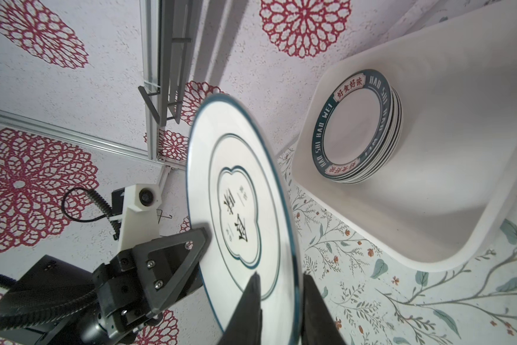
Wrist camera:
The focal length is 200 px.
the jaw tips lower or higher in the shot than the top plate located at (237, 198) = lower
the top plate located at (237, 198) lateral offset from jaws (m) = 0.03 left
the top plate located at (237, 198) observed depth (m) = 0.15
